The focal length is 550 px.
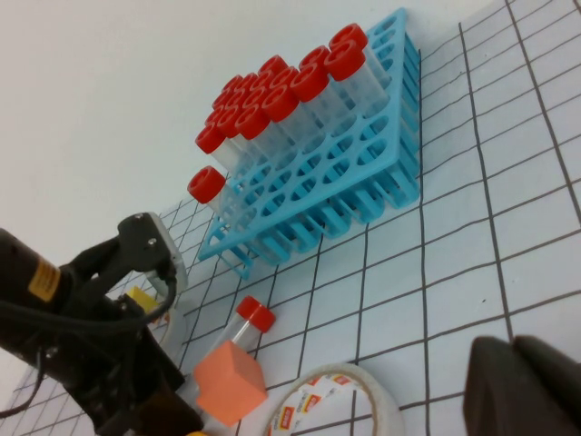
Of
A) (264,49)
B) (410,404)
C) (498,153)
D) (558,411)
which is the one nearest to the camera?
(558,411)

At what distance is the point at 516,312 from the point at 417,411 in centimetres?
7.6

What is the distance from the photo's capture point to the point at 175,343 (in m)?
0.497

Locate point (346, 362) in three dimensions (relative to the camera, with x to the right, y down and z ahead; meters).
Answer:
(0.038, 0.084, 0.335)

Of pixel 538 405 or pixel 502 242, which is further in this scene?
pixel 502 242

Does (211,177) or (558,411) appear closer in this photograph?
(558,411)

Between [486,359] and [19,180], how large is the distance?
2.685ft

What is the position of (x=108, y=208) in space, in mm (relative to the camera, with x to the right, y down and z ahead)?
(-261, -24, 821)

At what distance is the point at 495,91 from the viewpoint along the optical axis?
0.455 meters

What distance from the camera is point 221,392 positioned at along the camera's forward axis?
0.370 m

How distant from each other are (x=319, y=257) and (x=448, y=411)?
0.192m

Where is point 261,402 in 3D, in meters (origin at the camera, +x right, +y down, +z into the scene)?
(-0.015, 0.124, 0.382)

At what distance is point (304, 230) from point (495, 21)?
28.3cm

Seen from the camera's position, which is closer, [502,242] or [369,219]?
[502,242]

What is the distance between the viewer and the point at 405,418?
0.985ft

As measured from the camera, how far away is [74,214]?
0.835 meters

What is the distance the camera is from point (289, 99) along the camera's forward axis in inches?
17.58

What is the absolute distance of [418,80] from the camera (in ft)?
1.806

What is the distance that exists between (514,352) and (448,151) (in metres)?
0.359

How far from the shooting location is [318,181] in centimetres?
43.5

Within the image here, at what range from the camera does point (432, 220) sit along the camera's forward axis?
397 mm

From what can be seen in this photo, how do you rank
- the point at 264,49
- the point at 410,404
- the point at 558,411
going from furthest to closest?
the point at 264,49 → the point at 410,404 → the point at 558,411

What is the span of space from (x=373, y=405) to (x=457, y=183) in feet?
0.611
